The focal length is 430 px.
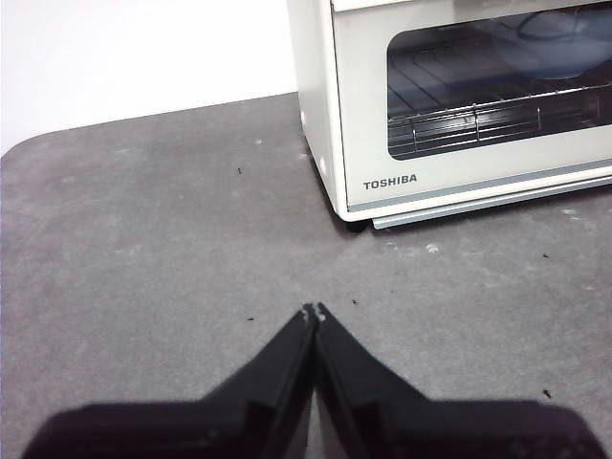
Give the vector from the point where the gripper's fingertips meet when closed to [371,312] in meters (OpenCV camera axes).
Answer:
(0.038, 0.026, 0.169)

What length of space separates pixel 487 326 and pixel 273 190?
10.02 inches

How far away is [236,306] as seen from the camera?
313mm

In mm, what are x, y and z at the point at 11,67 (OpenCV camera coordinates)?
(-429, -232, 618)

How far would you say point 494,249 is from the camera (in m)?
0.332

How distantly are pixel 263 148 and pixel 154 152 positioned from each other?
15.0 centimetres

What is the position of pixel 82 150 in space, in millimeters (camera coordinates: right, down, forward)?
(-321, -111, 608)

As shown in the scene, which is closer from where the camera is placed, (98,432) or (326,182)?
(98,432)

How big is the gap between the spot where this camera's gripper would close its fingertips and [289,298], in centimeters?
19.1

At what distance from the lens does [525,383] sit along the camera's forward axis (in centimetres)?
23.6

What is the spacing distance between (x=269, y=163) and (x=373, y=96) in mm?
239

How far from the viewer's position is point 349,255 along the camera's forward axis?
34.6cm

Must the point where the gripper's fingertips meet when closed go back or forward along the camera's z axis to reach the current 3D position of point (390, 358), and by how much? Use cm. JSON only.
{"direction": "forward", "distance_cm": 13.6}

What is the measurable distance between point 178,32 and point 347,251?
470 mm

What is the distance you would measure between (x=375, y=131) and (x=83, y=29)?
0.520 m

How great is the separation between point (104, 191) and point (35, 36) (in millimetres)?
292

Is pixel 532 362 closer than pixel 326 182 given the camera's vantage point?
Yes

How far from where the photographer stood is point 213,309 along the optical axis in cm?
31.2

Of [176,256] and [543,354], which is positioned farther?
[176,256]

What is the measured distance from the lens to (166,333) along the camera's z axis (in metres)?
0.298

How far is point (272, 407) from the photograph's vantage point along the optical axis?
0.072m

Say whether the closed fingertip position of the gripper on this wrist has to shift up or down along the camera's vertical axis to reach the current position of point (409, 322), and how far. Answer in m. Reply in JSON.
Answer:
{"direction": "down", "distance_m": 0.030}

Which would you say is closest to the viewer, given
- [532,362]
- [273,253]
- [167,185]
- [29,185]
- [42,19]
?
[532,362]

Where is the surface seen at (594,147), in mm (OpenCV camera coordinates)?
(219, -64, 339)

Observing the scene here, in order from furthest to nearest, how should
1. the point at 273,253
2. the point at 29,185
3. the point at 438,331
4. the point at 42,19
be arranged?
1. the point at 42,19
2. the point at 29,185
3. the point at 273,253
4. the point at 438,331

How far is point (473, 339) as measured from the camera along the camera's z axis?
0.264 meters

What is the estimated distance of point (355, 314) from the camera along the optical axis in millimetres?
293
